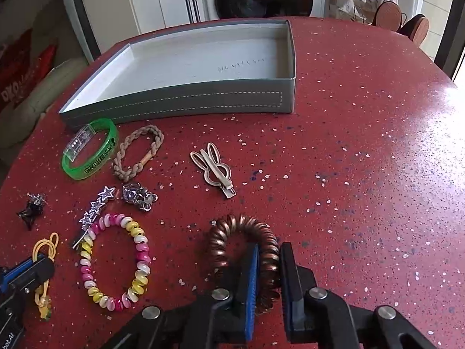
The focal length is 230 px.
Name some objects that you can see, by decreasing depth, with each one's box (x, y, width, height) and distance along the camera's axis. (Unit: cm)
1. gray open box: [59, 20, 237, 109], 24.4 cm
2. green wristband: [62, 118, 56, 62], 16.1 cm
3. braided beige hair tie: [113, 125, 51, 58], 15.5 cm
4. silver star hair clip: [72, 186, 44, 63], 13.6 cm
5. colorful beaded bracelet: [80, 214, 71, 97], 12.3 cm

